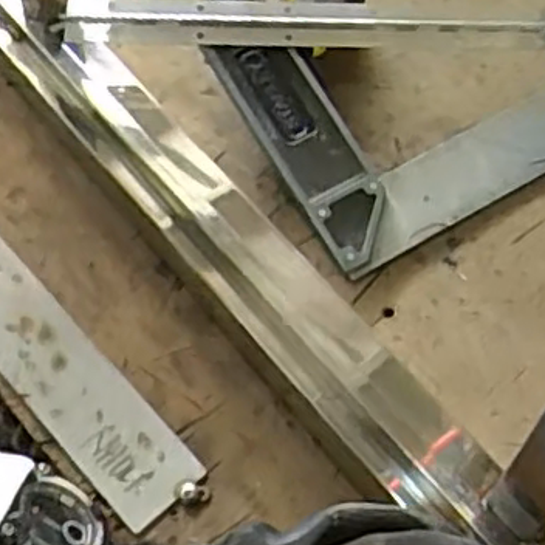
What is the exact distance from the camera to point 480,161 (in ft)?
1.696

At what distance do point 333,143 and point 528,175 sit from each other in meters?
0.114

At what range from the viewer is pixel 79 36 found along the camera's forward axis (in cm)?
53.5

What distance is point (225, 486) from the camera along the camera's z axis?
1.470ft

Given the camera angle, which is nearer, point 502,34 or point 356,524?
point 356,524

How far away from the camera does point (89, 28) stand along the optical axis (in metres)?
0.528

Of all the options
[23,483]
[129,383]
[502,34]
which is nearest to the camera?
[23,483]

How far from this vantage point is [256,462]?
1.489 feet

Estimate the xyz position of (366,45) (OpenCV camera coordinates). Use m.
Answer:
(0.056, -0.135, 0.542)

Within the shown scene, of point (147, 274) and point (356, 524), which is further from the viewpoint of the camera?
point (147, 274)

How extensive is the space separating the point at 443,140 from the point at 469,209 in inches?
1.91

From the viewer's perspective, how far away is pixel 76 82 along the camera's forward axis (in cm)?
53.2

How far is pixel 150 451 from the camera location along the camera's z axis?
0.461 metres

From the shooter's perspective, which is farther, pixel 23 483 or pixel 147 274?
pixel 147 274

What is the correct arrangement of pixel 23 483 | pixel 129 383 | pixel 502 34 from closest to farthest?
pixel 23 483 → pixel 129 383 → pixel 502 34

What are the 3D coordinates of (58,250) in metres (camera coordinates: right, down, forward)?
(-0.120, -0.013, 0.524)

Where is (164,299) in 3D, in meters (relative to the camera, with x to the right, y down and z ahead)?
(-0.058, 0.015, 0.502)

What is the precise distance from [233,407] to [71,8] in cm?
24.2

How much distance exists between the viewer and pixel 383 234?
49.7 cm

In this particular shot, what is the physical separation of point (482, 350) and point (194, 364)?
151mm

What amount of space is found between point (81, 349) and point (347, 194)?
16.6cm

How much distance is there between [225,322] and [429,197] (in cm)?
13.3

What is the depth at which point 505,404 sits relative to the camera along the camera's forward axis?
452mm
